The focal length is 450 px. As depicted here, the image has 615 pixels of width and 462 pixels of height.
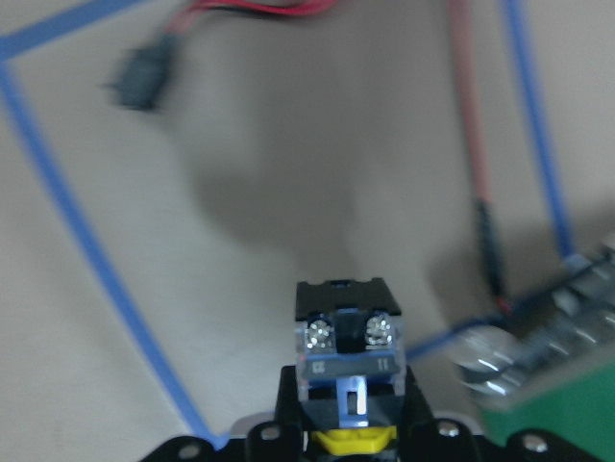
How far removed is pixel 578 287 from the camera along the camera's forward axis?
0.219 metres

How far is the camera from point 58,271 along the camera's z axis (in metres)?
0.231

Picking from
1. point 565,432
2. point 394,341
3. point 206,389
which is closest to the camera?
point 394,341

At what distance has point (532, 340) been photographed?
20.3 centimetres

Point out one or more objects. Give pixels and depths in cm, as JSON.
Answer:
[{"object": "yellow button", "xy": [356, 441], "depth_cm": 12.1}]

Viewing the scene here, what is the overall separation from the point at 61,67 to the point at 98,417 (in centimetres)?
18.8

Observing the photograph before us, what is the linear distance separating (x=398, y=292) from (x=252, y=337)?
3.44 inches

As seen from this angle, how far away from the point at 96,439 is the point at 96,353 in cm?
5.4

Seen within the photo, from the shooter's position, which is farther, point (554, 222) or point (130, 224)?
point (554, 222)

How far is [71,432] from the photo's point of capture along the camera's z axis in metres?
0.253

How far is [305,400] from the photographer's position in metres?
0.123

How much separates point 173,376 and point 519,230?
215 mm

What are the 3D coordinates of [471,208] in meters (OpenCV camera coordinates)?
(0.091, -0.014, 0.250)

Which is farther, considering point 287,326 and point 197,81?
point 287,326

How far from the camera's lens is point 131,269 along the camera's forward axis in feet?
0.774

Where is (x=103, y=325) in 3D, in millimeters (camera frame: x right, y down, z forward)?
(-112, 50, 241)

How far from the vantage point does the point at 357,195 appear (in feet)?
0.793

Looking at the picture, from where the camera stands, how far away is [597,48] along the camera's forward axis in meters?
0.239
